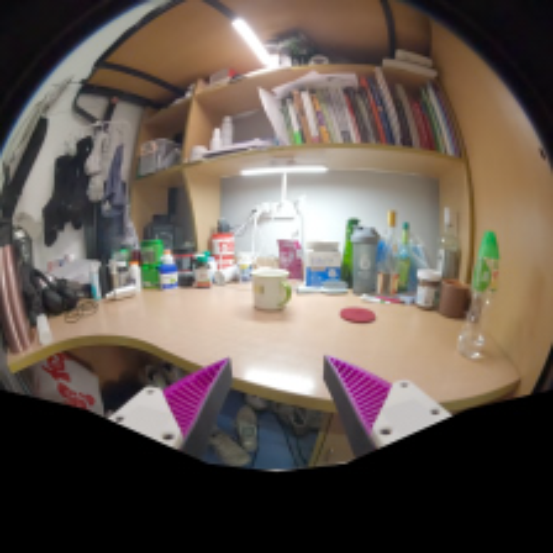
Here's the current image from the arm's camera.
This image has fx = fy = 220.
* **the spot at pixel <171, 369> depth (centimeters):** 85.8
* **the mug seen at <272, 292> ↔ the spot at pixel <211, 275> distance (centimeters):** 32.0
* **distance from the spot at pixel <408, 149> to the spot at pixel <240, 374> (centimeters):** 67.3
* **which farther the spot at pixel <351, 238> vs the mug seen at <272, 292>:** spot at pixel <351, 238>
